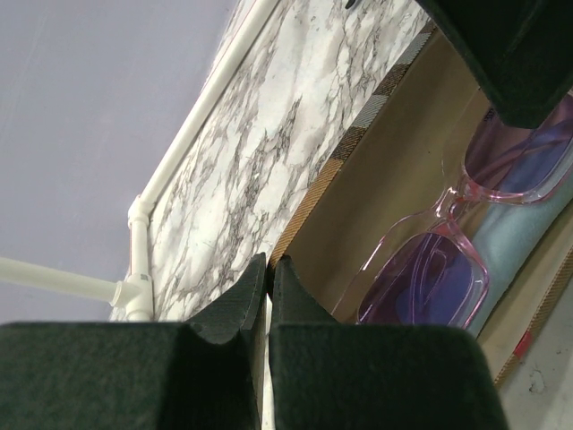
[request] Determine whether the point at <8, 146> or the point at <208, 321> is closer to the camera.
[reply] point at <208, 321>
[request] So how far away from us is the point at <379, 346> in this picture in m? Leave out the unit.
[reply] 0.032
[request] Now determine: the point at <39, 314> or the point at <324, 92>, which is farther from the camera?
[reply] point at <39, 314>
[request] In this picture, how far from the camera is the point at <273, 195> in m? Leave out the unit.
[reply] 0.333
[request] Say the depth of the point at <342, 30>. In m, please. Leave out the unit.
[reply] 0.330
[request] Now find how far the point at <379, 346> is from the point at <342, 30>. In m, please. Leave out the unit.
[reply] 0.356
